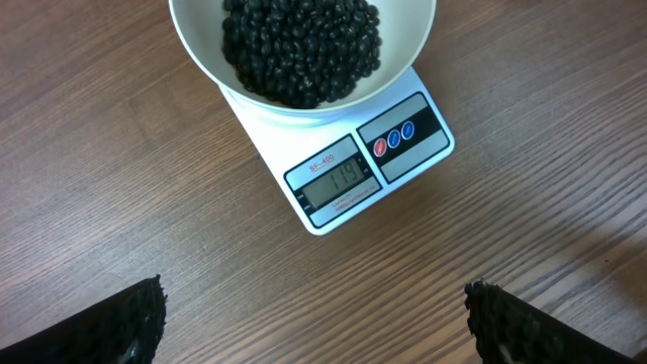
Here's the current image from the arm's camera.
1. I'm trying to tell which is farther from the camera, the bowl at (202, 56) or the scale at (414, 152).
The scale
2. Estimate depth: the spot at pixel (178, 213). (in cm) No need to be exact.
29 cm
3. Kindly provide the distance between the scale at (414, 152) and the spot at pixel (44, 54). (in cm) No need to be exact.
34 cm
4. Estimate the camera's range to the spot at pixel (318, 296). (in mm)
289 mm
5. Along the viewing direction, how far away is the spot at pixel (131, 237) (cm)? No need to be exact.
28 cm
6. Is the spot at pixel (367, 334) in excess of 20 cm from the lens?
Yes
